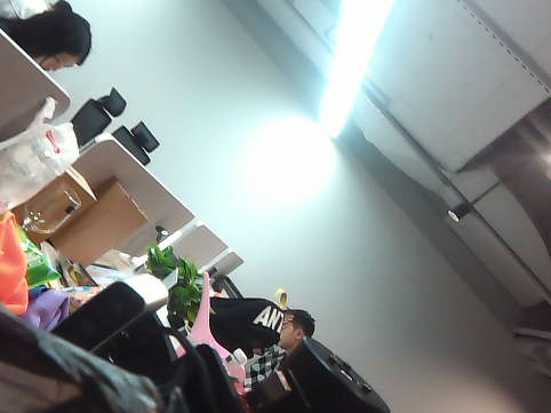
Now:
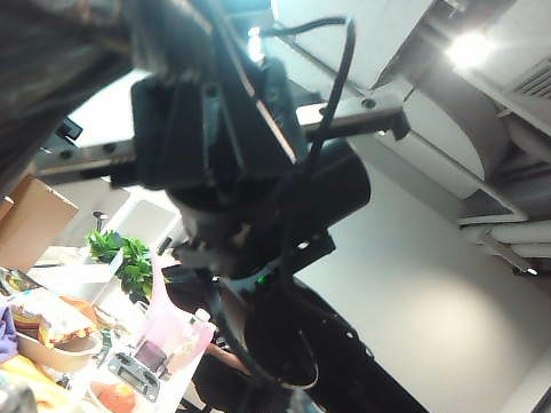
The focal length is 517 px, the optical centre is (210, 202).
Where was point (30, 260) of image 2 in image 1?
[91, 257]
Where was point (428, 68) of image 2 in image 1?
[519, 165]
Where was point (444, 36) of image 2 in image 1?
[544, 138]
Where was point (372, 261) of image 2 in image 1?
[413, 346]
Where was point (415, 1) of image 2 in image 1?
[523, 97]
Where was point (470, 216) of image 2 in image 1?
[528, 327]
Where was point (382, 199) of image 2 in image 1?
[439, 284]
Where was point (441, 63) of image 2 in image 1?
[535, 164]
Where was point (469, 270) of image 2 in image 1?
[514, 384]
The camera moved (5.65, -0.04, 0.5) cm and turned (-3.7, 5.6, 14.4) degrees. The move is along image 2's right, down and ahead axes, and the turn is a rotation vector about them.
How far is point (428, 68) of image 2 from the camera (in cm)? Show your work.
Match in image 1: (519, 165)
Lens distortion: small
Without the rotation = (519, 165) rotated by (3.7, -5.6, -14.4) degrees = (436, 67)
Disparity in x = 436 − 428 = 8 px, too small to triangulate
Depth ≈ 359.0 cm
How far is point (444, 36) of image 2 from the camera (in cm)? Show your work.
Match in image 1: (544, 138)
Lens distortion: small
Without the rotation = (544, 138) rotated by (3.7, -5.6, -14.4) degrees = (452, 36)
Disparity in x = 452 − 444 = 8 px, too small to triangulate
Depth ≈ 317.9 cm
